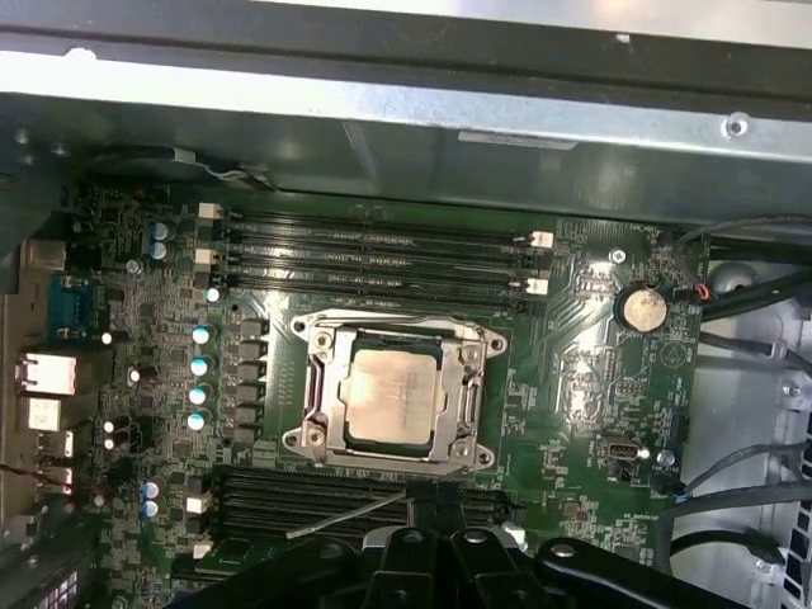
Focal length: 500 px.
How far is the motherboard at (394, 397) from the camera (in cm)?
24.7
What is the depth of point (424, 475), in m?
0.246
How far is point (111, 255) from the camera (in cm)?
24.3
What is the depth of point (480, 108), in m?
0.088
